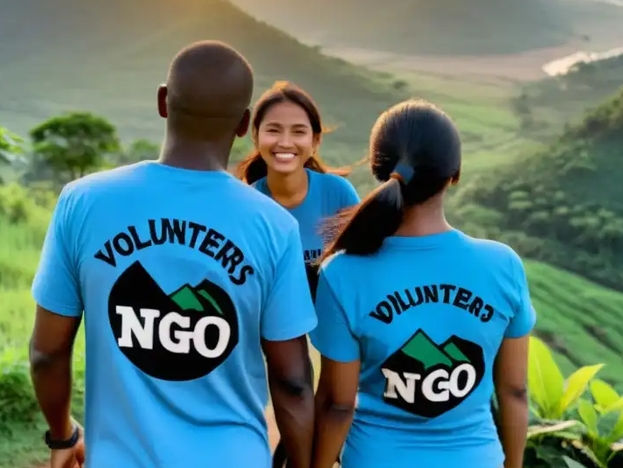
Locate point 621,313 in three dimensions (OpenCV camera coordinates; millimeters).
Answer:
(3631, 926, 8679)

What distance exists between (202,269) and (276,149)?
4.14 feet

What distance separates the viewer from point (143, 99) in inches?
659

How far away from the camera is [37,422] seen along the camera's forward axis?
3.57 metres

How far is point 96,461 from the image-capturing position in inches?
50.8

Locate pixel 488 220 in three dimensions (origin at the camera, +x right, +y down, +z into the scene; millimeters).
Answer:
(2796, -212, 11641)

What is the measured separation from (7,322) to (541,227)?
880 centimetres

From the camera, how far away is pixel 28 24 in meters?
19.9

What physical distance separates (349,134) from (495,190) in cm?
431

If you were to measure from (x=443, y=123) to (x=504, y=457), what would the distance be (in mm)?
774

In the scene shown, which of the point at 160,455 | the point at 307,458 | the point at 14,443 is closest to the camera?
the point at 160,455

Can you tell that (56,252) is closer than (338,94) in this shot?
Yes

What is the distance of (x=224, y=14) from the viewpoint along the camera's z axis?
1755 cm

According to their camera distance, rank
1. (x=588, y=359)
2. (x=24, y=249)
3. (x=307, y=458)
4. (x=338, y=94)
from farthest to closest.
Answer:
(x=338, y=94), (x=588, y=359), (x=24, y=249), (x=307, y=458)

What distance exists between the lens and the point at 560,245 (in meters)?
11.0

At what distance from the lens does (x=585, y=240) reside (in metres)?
10.8

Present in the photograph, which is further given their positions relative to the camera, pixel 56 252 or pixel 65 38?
pixel 65 38

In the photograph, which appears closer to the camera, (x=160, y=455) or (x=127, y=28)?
(x=160, y=455)

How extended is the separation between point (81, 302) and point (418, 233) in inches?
25.0

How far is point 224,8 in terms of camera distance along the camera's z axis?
56.8ft

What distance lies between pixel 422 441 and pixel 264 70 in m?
16.3

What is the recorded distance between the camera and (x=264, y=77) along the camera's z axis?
16.9 meters

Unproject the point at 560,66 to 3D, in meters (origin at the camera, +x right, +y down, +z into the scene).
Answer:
(6.15, -4.15, 18.01)
